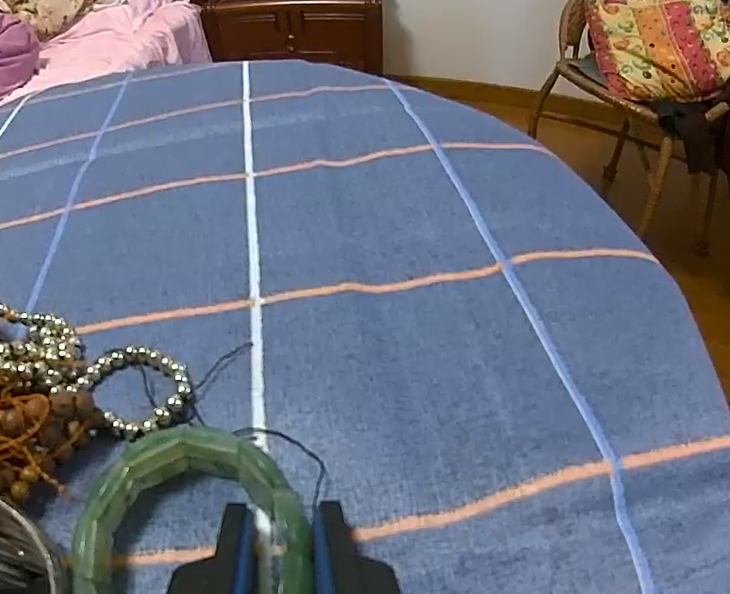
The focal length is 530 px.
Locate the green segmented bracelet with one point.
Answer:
(153, 487)

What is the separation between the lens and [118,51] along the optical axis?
1.058 m

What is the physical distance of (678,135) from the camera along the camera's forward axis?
90.6cm

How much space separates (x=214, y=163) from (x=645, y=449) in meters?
0.222

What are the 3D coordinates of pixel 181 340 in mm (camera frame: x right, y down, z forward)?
(-60, 14, 165)

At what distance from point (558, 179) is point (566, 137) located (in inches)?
66.09

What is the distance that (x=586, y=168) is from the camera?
1551 millimetres

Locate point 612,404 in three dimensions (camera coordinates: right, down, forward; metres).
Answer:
(0.073, 0.028, 0.139)

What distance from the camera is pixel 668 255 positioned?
127.6 cm

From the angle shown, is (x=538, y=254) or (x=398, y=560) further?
(x=538, y=254)

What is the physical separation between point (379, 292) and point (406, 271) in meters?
0.015

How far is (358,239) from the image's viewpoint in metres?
0.203

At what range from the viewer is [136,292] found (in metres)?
0.182

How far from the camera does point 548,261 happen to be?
19.1 centimetres

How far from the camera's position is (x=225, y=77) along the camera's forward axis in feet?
1.116

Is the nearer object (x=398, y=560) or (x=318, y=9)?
(x=398, y=560)

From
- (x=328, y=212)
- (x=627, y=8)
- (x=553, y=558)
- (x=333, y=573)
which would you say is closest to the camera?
(x=333, y=573)

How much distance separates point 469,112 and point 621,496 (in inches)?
9.09
